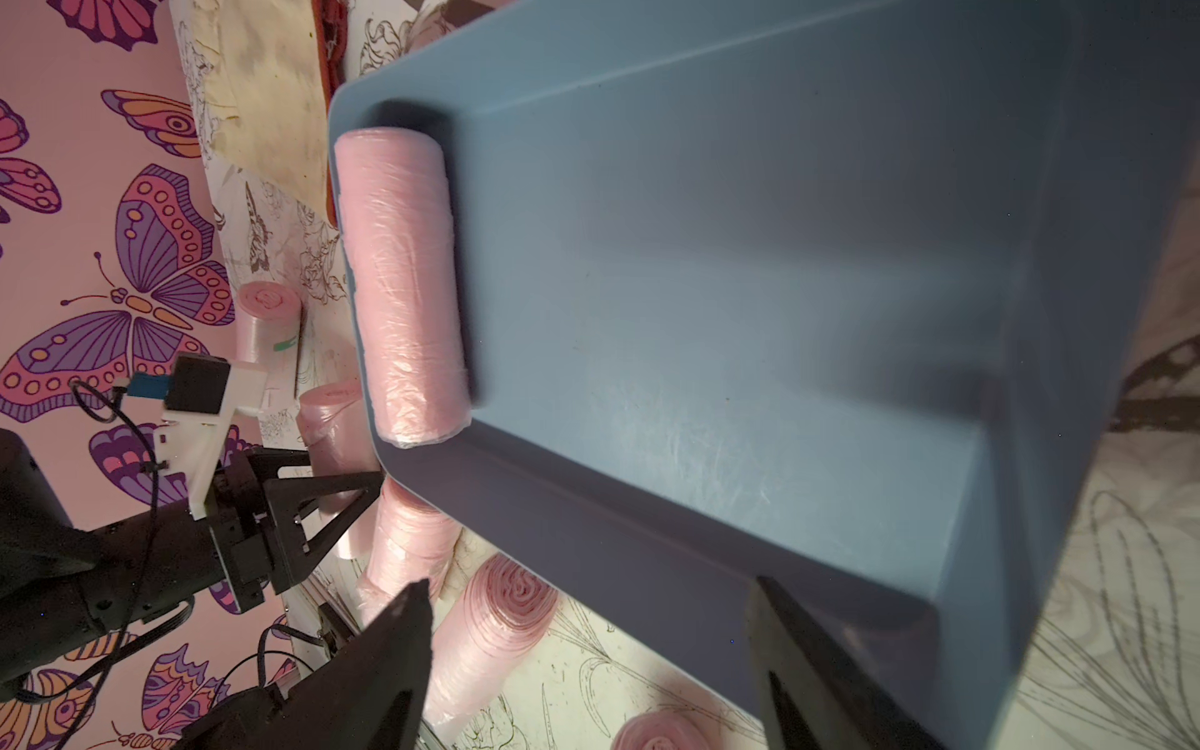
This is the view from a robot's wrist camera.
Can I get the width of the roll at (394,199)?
~0.047m
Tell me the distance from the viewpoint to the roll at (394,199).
~0.188m
